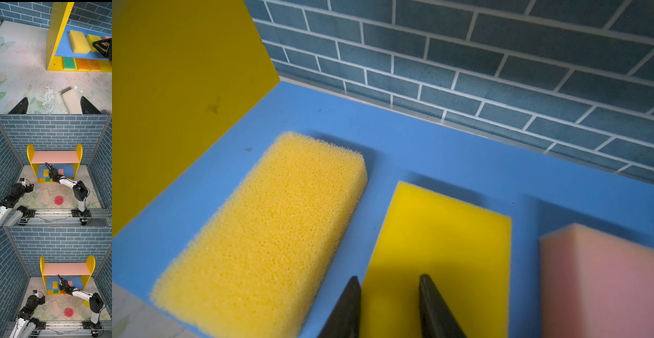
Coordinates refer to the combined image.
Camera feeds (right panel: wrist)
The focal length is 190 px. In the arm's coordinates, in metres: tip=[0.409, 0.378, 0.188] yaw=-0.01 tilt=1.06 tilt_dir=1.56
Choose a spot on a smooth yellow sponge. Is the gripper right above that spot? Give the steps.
Smooth yellow sponge: pixel (443, 234)
Where the gripper would land: (385, 285)
Gap right in the picture ≈ 0.032 m
Gap up in the picture ≈ 0.023 m
Picture right, in the arm's axes = (cos(yaw), sin(yaw)) = (cos(-0.01), sin(-0.01)) = (1.000, -0.010)
Picture up, in the arm's axes = (-sin(yaw), cos(yaw)) = (0.010, 1.000)
Move = gap right × picture right + gap up × picture up = 0.032 × (1.000, -0.010) + 0.023 × (0.010, 1.000) = (0.032, 0.023) m
Goal = tip + move = (0.409, 0.378) + (0.032, 0.023) = (0.441, 0.401) m
Length of the move = √(0.032² + 0.023²) = 0.039 m
Lined up (within 0.02 m)? 0.039 ≥ 0.02, so no
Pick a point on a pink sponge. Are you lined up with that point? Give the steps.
Pink sponge: pixel (595, 278)
Where the gripper would land: (385, 285)
Gap right in the picture ≈ 0.108 m
Gap up in the picture ≈ 0.002 m
Picture right, in the arm's axes = (cos(yaw), sin(yaw)) = (cos(-0.01), sin(-0.01)) = (1.000, -0.010)
Picture up, in the arm's axes = (-sin(yaw), cos(yaw)) = (0.010, 1.000)
Move = gap right × picture right + gap up × picture up = 0.108 × (1.000, -0.010) + 0.002 × (0.010, 1.000) = (0.108, 0.001) m
Goal = tip + move = (0.409, 0.378) + (0.108, 0.001) = (0.517, 0.379) m
Length of the move = √(0.108² + 0.001²) = 0.108 m
Lined up (within 0.02 m)? 0.108 ≥ 0.02, so no
